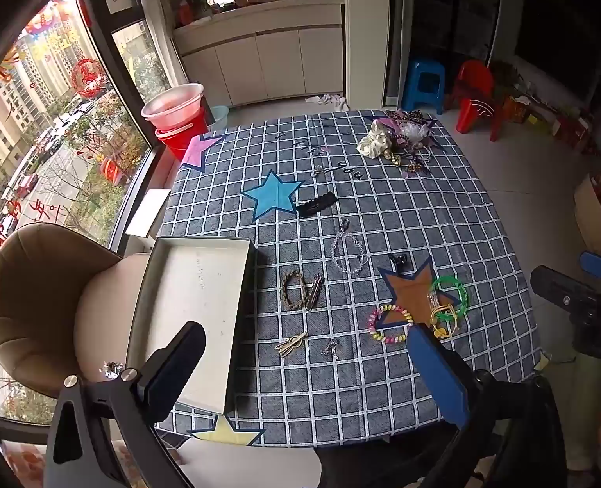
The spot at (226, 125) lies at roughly 1.61 m from the camera.
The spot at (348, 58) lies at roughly 1.25 m from the camera.
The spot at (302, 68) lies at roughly 1.42 m from the camera.
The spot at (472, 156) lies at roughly 1.27 m from the camera.
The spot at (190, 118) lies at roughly 1.15 m from the camera.
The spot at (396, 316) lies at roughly 0.35 m from the camera.
